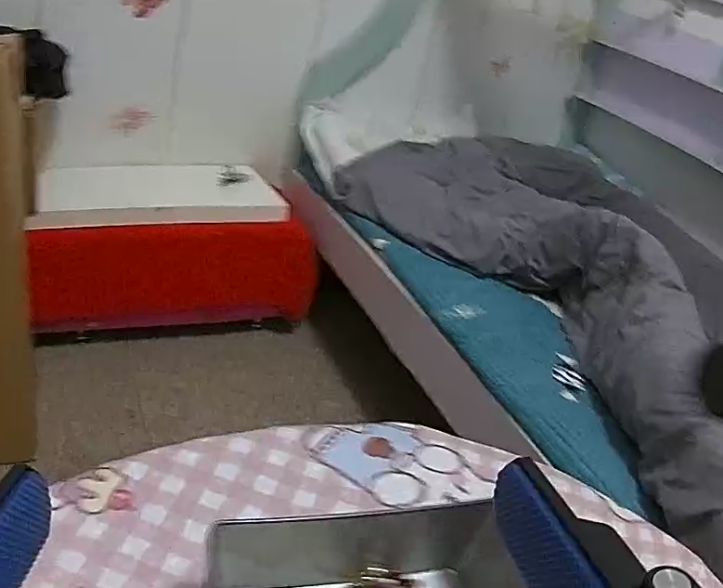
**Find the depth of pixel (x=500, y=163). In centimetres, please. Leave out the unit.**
157.3

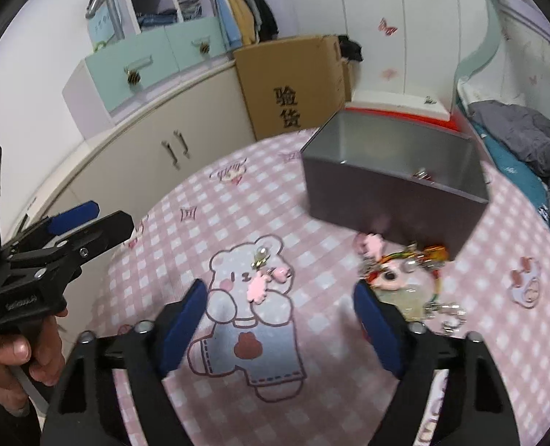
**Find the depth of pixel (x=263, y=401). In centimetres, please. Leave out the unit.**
11.0

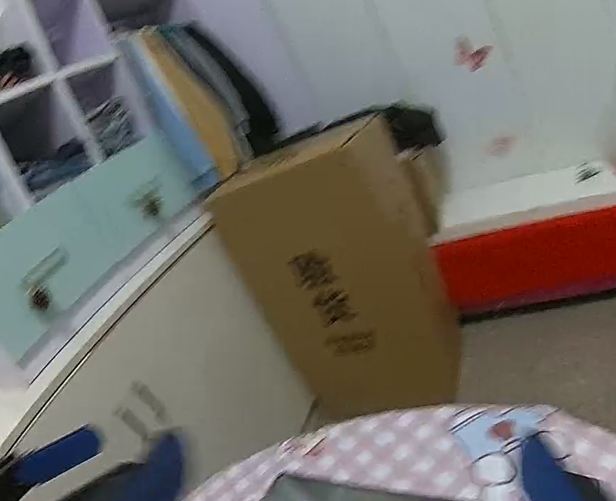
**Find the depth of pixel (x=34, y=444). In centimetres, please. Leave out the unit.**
61.5

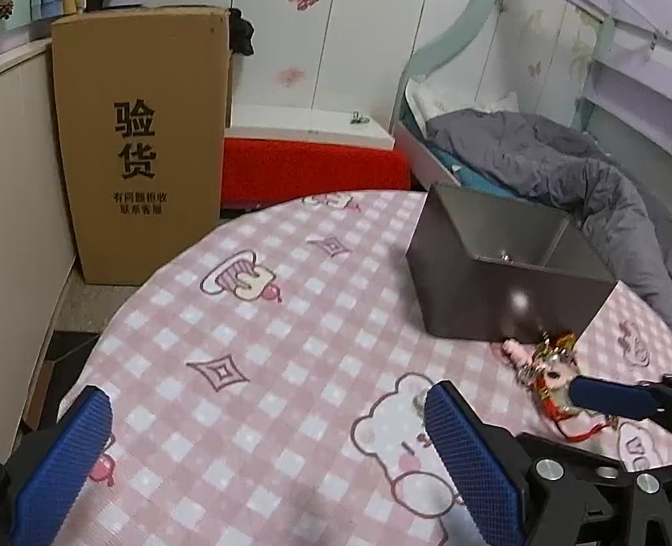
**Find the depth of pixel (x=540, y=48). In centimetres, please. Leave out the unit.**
162.8

